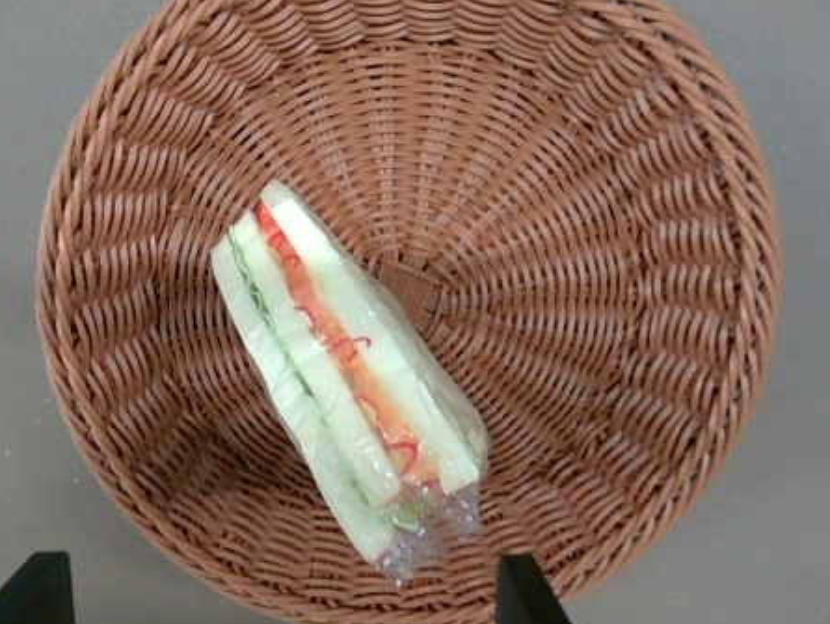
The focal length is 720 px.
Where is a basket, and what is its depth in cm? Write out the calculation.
Pixel: (507, 127)
Edges: (40, 273), (776, 273)
Span in pixels = 776 - 40 = 736 px
Actual span ≈ 28.6 cm
Depth = focal length · actual span / span in pixels = 720 · 28.6 / 736 = 28.0 cm
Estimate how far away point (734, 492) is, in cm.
36.1
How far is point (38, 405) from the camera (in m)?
0.355
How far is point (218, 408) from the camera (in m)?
0.340
